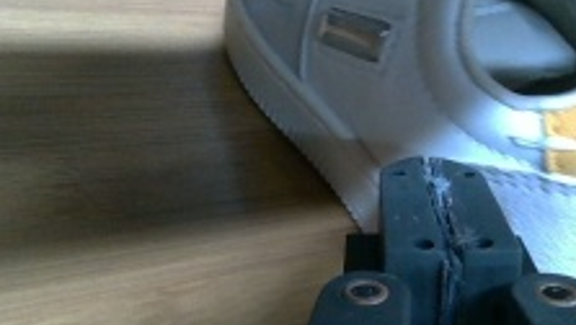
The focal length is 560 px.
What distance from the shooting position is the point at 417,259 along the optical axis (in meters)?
0.077

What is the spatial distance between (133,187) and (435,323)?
85 millimetres

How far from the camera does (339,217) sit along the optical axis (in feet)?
0.463

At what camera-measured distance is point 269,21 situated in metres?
0.146

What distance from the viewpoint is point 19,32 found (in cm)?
17.0

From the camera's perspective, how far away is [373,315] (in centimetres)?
6.7

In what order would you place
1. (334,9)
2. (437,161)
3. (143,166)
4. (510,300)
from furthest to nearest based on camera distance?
(143,166), (334,9), (437,161), (510,300)

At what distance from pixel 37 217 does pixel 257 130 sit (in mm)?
59

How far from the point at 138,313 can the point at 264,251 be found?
0.030m

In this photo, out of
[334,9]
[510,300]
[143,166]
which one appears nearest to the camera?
[510,300]

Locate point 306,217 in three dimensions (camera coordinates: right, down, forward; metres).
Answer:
(0.005, 0.014, 0.141)

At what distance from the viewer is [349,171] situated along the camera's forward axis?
0.437ft

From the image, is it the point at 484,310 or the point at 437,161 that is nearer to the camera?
the point at 484,310

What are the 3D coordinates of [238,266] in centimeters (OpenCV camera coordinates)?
(-1.0, 2.3, 12.7)

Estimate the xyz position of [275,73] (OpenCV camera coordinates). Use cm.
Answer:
(-0.3, -2.2, 14.3)

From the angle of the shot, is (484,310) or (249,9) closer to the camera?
(484,310)

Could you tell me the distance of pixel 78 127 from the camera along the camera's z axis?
14.9cm

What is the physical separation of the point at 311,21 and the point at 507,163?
0.058 meters

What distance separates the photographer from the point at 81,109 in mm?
153

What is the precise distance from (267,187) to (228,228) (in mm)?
17

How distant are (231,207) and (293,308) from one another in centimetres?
3.1

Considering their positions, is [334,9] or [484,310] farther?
[334,9]

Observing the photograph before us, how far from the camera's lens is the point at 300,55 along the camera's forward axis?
0.432ft
